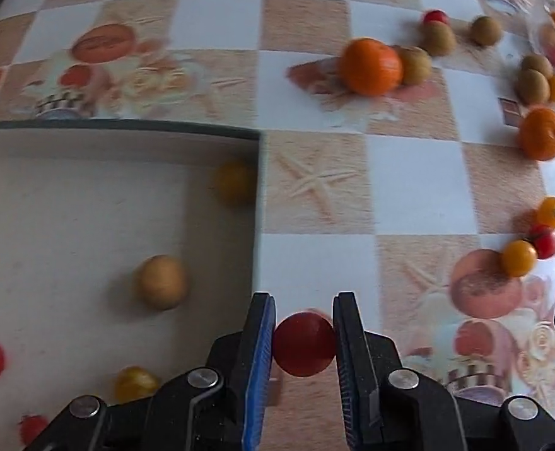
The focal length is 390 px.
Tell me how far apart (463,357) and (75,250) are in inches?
8.43

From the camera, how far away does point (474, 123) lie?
9.17 inches

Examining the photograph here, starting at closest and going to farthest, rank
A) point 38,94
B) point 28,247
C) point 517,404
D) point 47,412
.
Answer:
1. point 517,404
2. point 47,412
3. point 28,247
4. point 38,94

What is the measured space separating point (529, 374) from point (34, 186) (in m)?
0.311

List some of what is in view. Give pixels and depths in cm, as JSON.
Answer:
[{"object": "white tray", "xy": [48, 209], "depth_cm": 19.5}, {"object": "brown fruit", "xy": [161, 281], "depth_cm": 16.5}, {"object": "red cherry tomato", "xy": [303, 343], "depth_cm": 11.6}]

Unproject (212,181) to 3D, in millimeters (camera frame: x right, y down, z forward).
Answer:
(-35, -23, 206)

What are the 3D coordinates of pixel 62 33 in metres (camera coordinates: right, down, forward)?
(-0.171, -0.146, 0.243)

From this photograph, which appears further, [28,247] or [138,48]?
[138,48]

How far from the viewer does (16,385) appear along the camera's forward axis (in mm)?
160

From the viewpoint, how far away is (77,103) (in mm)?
222

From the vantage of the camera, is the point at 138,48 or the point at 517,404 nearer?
the point at 517,404

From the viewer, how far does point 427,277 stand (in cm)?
19.8

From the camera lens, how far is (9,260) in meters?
0.183

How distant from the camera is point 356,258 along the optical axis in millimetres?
199

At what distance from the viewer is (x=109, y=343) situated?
0.173 metres

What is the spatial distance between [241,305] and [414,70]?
0.575 ft

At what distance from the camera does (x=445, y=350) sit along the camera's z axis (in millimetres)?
185

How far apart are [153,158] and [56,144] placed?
6.0cm
